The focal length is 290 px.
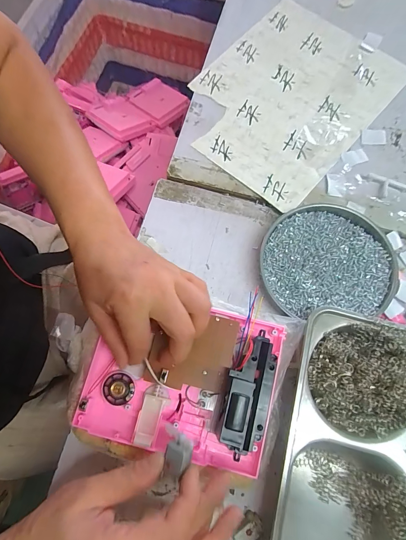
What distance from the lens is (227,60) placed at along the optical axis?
0.430 meters

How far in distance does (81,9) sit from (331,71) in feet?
2.944

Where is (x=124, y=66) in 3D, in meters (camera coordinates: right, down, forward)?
(-0.299, -0.739, 1.166)

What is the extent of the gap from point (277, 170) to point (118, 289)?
0.817 feet

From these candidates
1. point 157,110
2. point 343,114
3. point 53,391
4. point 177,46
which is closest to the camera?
point 53,391

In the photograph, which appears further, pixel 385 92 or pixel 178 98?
pixel 178 98

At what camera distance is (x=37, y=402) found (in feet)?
1.072

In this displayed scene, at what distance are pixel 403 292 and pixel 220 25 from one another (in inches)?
16.95

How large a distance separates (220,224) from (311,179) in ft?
0.390

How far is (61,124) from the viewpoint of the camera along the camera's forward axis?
11.19 inches

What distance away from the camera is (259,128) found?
393mm

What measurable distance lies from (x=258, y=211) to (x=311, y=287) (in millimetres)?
108

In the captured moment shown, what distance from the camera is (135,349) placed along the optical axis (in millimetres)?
232

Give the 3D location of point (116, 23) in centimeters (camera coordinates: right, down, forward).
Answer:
(-29.0, -78.7, 103.9)

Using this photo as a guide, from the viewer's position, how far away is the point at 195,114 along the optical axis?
39.8 centimetres

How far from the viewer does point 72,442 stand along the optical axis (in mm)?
261

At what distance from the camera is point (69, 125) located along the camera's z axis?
0.290 m

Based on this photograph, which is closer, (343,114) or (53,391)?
(53,391)

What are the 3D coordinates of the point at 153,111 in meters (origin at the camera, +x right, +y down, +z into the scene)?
(-0.150, -0.452, 0.910)

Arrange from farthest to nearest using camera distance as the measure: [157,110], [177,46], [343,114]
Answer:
[177,46], [157,110], [343,114]

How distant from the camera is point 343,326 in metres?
0.279

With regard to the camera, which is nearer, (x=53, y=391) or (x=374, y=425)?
(x=374, y=425)

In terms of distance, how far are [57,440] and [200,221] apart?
0.325 meters
